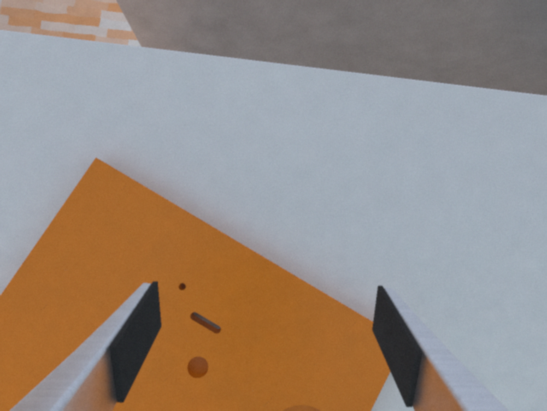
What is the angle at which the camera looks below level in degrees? 82
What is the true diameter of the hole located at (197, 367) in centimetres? 1
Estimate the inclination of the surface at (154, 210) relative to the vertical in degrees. 90
